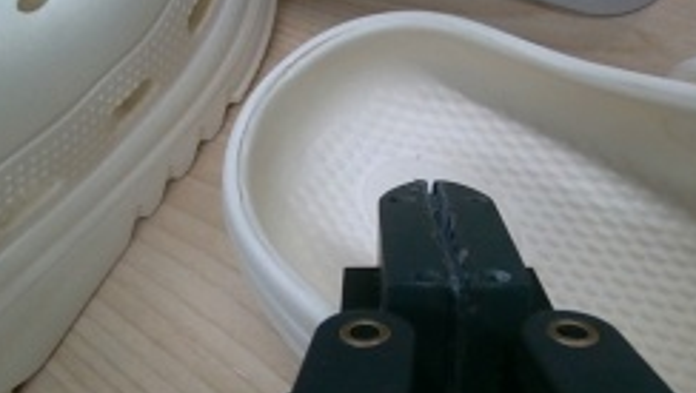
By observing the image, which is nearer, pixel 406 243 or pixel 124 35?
pixel 406 243

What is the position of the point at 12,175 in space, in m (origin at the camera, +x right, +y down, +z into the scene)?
(-0.081, -0.005, 0.154)

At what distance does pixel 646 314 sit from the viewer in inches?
5.27

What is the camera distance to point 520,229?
0.16 metres

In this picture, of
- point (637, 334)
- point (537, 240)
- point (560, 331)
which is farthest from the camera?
point (537, 240)

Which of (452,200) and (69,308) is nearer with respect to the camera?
(452,200)

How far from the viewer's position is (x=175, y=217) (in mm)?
196

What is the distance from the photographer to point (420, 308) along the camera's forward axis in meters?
0.08

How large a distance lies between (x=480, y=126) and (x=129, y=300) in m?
0.11

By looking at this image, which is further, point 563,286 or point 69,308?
point 69,308

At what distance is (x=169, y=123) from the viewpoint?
0.617 ft

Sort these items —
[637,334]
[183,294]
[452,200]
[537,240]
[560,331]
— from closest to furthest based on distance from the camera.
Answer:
[560,331] < [452,200] < [637,334] < [537,240] < [183,294]

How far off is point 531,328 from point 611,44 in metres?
0.14

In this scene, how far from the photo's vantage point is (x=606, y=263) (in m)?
0.14

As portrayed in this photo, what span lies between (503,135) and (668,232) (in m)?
0.05

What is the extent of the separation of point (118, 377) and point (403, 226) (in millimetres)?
119

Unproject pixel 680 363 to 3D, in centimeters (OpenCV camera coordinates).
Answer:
(7.0, 3.5, 12.5)

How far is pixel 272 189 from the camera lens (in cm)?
16.7

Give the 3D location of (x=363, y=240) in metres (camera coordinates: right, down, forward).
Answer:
(0.004, 0.012, 0.166)

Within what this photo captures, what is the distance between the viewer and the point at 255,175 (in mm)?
164

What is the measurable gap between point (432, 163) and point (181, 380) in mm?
91

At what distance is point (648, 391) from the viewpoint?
6.1 cm

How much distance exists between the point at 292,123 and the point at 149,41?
44 millimetres
